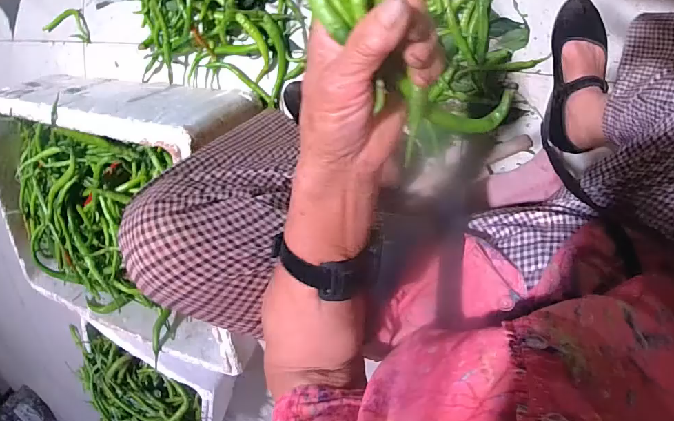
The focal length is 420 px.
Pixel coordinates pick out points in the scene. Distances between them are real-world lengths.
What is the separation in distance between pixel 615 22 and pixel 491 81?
0.225 meters

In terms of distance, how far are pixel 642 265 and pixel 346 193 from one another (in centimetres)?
26.2

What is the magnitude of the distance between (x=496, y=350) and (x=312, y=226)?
0.149 m

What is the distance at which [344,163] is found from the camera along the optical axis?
10.41 inches

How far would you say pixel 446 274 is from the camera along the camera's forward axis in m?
0.378

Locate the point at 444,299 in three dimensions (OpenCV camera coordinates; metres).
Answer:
(0.093, 0.083, 0.371)

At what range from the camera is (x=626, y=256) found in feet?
1.005

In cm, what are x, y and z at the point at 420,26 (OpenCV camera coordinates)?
(4.3, -9.8, 20.8)

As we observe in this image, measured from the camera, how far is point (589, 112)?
476 millimetres

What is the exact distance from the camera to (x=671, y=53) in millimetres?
314

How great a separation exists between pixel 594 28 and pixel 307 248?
51.7cm

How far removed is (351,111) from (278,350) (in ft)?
0.686

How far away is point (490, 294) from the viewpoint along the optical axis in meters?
0.336

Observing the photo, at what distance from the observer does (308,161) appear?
265mm

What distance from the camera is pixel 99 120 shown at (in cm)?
51.6

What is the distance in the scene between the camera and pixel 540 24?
0.537 m

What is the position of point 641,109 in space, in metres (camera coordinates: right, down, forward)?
(0.323, -0.094, 0.358)
